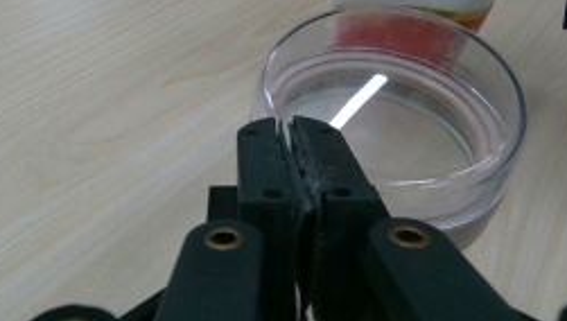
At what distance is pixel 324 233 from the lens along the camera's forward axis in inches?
3.14

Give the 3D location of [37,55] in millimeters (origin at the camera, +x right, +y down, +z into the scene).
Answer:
(-166, -70, 313)

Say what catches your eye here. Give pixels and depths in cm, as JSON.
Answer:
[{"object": "jar", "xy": [446, 96], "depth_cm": 16.8}]

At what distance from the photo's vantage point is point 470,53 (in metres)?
0.166

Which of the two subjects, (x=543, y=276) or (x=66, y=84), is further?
(x=66, y=84)

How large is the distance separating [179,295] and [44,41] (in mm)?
321

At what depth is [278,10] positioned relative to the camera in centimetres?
38.1

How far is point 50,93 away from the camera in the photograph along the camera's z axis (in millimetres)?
289

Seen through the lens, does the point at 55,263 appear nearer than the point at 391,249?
No

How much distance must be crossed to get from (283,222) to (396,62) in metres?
0.110

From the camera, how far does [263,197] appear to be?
80 millimetres

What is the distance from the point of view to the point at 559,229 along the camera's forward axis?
25.5cm

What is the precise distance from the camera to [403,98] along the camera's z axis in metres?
0.172

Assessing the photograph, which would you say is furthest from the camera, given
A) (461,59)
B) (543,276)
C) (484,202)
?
(543,276)

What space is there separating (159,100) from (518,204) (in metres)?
0.207

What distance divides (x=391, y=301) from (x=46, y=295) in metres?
0.183

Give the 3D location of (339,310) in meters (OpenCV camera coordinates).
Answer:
(0.009, 0.025, 0.083)

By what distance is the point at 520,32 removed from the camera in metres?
0.384
